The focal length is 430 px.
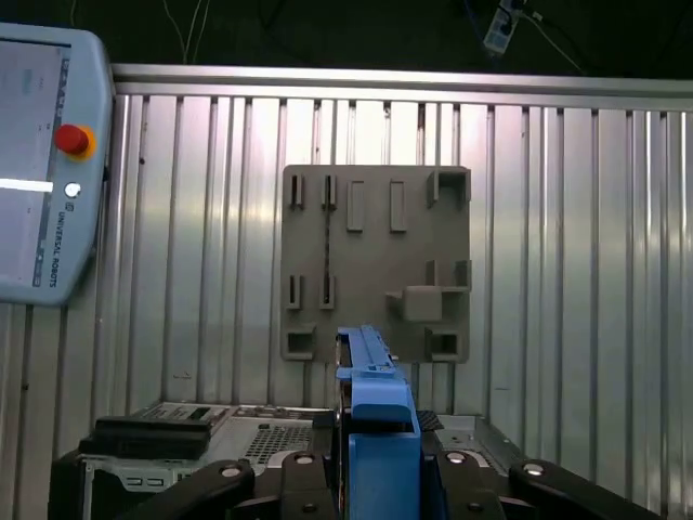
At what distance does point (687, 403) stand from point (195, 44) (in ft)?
4.958

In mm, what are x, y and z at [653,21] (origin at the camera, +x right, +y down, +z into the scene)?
(972, -772, 1338)

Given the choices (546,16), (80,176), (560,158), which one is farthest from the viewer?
(546,16)

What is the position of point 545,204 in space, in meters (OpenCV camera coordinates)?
(0.228, -0.071, 0.486)

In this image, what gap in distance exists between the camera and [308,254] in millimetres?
474

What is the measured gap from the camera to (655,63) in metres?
1.331

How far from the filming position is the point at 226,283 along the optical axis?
1.580ft

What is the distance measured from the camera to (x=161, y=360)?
479 mm

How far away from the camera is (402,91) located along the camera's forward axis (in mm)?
492

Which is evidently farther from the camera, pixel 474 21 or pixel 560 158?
pixel 474 21

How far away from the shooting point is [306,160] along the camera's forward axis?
48.8cm

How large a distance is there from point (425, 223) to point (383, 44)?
1083 millimetres

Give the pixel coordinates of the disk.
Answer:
(371,374)

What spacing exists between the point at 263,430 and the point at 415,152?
0.333m

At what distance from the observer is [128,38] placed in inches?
54.26

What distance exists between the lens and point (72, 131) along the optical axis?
1.407 ft

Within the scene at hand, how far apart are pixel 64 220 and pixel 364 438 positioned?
44.9 cm
